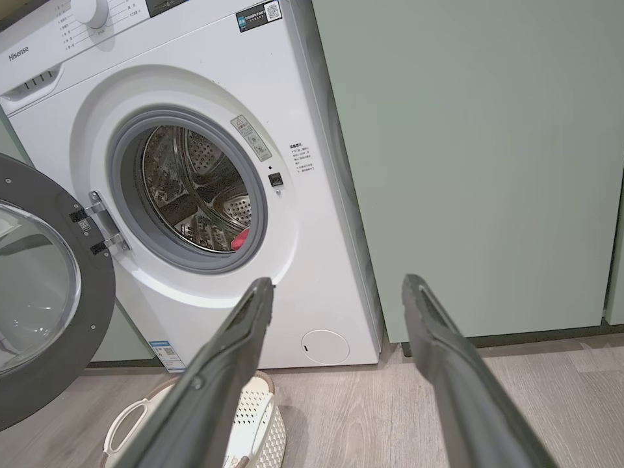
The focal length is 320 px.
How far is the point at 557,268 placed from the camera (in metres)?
0.540

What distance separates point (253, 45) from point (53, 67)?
1.239 ft

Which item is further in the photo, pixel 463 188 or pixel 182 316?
pixel 182 316

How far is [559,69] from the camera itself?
41.5 centimetres

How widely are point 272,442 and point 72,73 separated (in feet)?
2.405

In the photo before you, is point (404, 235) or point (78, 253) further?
point (78, 253)

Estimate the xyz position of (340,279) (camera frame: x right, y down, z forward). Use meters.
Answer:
(0.061, 0.095, 0.642)

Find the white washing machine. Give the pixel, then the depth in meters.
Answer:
(310,260), 0.638 meters

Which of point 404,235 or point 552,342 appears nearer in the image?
point 404,235

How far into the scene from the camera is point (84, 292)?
2.128 feet

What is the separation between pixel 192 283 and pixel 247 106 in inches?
17.22

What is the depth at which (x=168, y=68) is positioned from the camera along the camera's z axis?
1.750 feet

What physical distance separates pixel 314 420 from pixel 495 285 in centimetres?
47.0

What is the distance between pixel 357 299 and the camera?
65.6 cm

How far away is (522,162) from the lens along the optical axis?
47.8 cm

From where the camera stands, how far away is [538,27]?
0.401m

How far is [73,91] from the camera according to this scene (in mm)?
582

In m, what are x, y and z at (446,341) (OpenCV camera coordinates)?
(0.033, 0.026, 0.074)

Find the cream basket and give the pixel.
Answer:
(258, 416)
